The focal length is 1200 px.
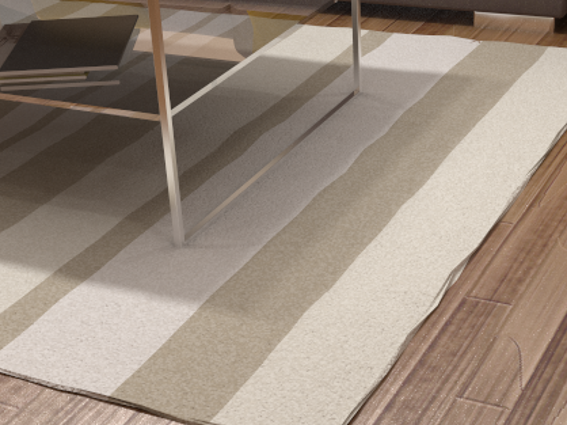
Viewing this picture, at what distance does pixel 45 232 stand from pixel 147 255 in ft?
0.80

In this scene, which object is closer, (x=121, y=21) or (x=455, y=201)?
(x=455, y=201)

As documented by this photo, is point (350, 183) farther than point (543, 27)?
No

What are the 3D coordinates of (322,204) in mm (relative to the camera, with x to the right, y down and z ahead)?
(76, -16, 2403)

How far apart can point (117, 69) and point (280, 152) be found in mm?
434

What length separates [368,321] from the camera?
2.00 metres

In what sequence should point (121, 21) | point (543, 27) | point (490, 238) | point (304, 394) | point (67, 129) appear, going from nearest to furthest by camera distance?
point (304, 394)
point (490, 238)
point (121, 21)
point (67, 129)
point (543, 27)

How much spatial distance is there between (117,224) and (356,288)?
54 cm

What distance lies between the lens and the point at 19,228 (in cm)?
237

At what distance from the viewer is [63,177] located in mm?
2601

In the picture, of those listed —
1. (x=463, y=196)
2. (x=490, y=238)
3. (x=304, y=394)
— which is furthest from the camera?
(x=463, y=196)

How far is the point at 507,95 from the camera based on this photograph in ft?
9.39

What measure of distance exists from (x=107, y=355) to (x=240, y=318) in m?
0.24

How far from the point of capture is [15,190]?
2.55 metres

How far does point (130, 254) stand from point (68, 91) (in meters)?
0.34

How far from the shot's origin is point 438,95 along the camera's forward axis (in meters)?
2.89

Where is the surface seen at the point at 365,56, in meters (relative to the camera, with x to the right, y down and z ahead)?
(0.21, -0.41, 3.17)

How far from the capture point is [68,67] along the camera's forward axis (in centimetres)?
238

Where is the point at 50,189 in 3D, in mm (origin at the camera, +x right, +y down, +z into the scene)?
(-496, -49, 2548)

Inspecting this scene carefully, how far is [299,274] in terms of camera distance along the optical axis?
7.06ft

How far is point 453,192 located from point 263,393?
76 centimetres

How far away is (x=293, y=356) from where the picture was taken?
1.91 metres
